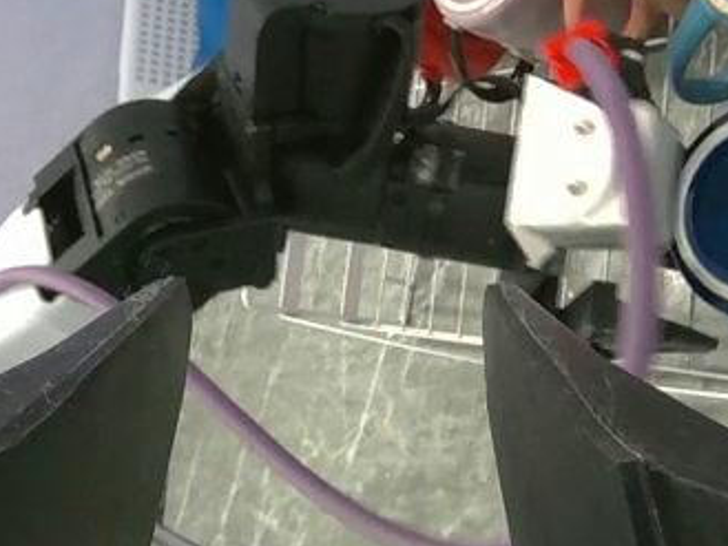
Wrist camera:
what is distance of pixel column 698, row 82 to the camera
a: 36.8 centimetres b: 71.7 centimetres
a
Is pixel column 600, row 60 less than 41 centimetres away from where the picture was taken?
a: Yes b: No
a
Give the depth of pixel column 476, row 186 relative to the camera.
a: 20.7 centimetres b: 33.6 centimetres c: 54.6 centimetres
b
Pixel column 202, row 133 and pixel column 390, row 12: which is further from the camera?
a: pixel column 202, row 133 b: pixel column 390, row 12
a
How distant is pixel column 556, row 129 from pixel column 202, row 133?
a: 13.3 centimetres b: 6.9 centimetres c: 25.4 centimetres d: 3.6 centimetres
a
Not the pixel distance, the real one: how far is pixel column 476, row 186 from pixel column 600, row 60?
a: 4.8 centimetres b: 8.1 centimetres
b
